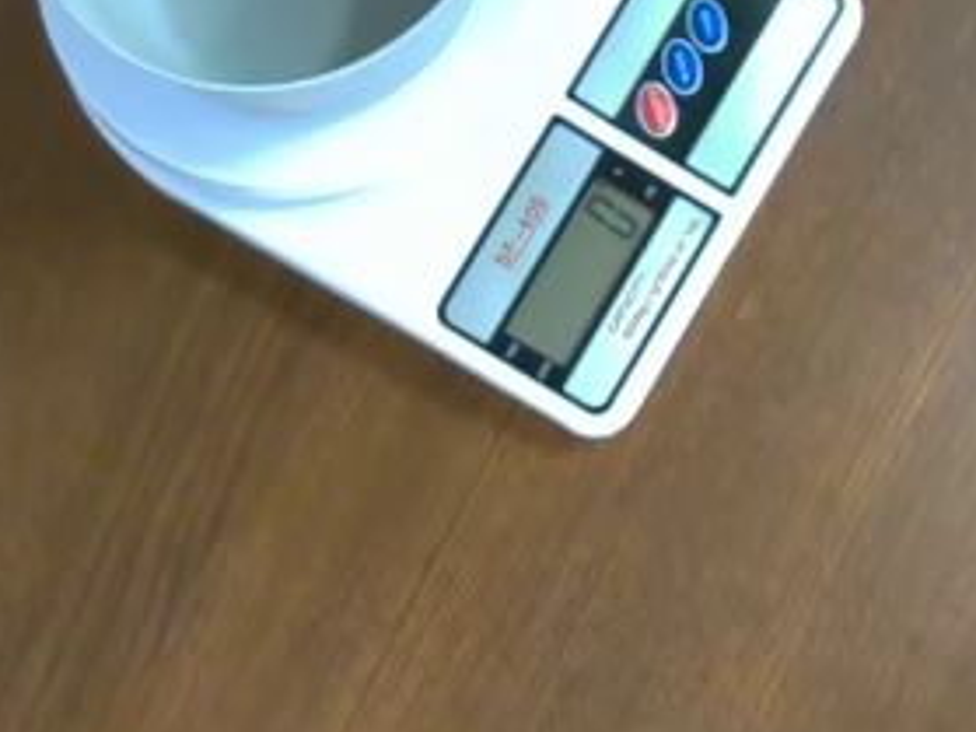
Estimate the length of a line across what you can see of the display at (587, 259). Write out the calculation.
Real span ≈ 5.1 cm
Opposite edges: (535, 347), (627, 194)
Span in pixels = √((627 - 535)² + (347 - 194)²) = 179 px
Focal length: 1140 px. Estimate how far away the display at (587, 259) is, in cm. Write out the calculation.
Distance from the camera = focal length × real span / span in pixels = 1140 × 5.1 / 179 = 32.5 cm
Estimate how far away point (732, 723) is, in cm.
32.8
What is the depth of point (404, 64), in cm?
27.9
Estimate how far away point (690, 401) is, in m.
0.336
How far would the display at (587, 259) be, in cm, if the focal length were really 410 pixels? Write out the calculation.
Distance from the camera = focal length × real span / span in pixels = 410 × 5.1 / 179 = 11.7 cm
